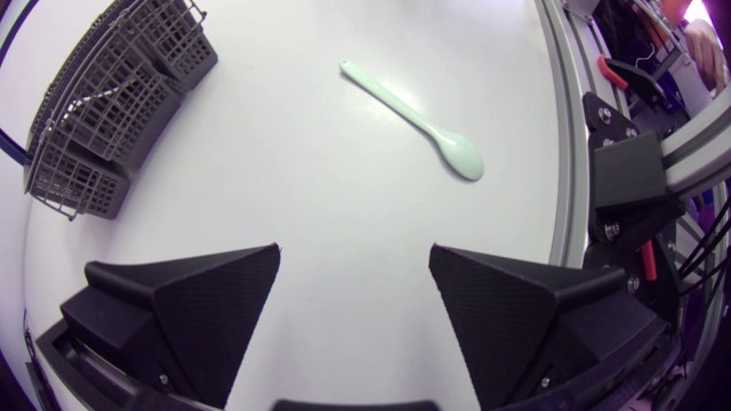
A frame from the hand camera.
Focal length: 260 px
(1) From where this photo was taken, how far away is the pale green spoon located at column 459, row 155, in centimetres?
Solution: Around 16.8 centimetres.
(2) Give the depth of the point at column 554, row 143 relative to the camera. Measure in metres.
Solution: The depth is 0.167 metres.
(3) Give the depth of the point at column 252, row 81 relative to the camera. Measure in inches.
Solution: That's 8.1 inches.
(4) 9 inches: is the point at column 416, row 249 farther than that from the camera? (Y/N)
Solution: N.
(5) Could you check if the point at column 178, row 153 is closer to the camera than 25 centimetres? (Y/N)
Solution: Y.
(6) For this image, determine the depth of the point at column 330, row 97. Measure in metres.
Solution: Approximately 0.192 metres.
